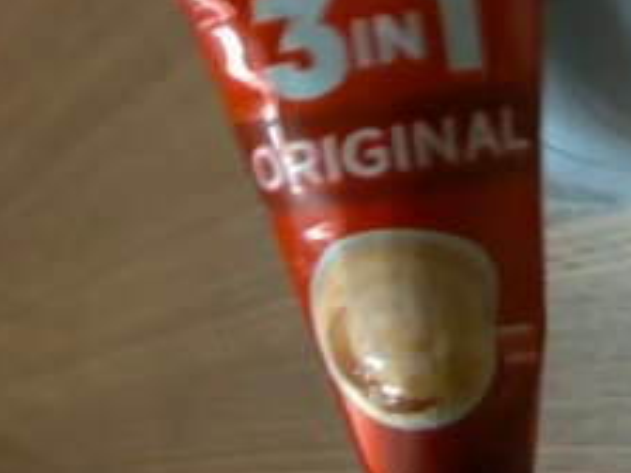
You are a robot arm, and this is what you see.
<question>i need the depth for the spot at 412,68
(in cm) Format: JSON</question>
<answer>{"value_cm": 6.4}</answer>
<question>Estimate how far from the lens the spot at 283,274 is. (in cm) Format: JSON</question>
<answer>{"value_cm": 24.6}</answer>
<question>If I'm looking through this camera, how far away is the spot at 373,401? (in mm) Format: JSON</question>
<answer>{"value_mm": 69}</answer>
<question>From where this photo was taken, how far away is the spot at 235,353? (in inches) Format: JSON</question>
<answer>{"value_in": 10.6}</answer>
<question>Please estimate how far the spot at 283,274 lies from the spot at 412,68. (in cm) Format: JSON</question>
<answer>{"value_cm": 18.4}</answer>
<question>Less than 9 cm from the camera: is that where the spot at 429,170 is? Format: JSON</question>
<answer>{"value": true}</answer>
